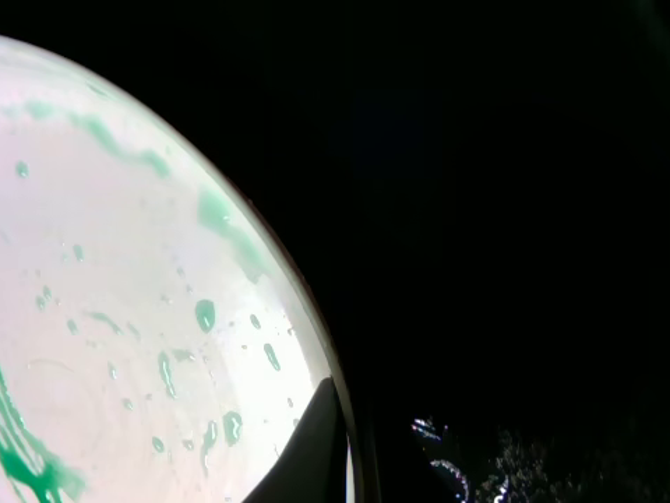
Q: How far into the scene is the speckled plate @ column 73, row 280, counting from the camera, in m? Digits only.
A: 0.12
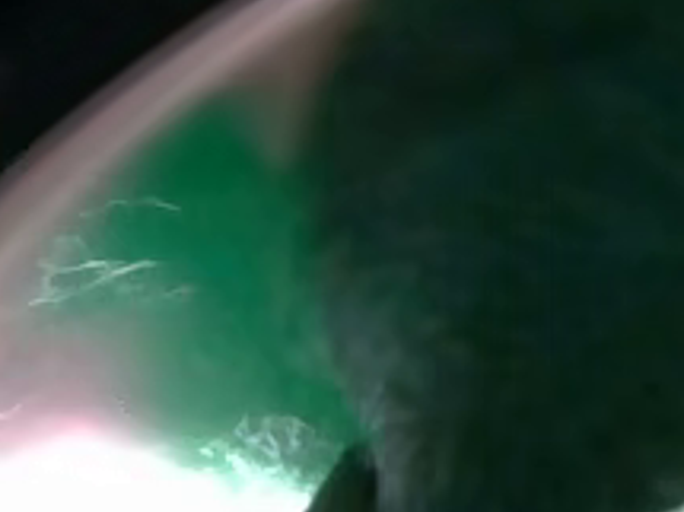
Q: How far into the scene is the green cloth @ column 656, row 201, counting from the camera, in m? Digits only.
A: 0.10
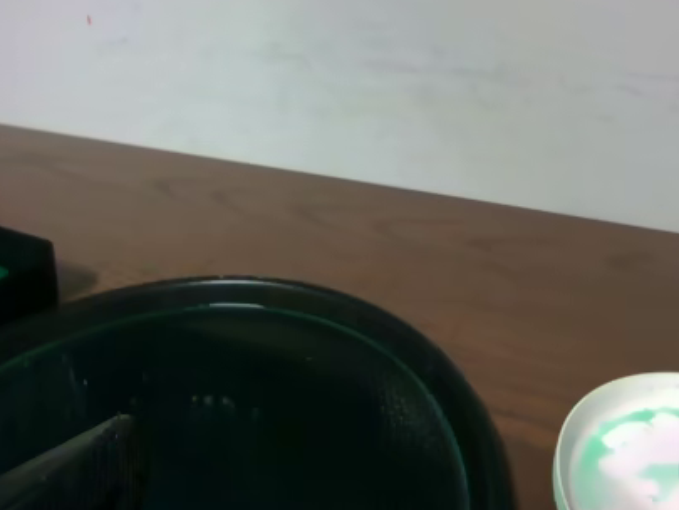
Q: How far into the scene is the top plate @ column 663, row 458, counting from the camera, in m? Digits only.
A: 0.27
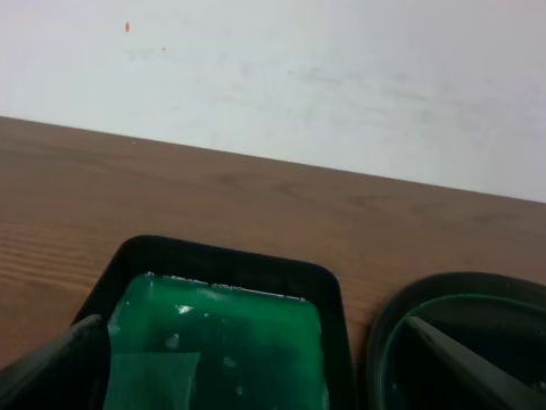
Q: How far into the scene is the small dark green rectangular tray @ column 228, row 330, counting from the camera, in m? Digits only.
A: 0.30
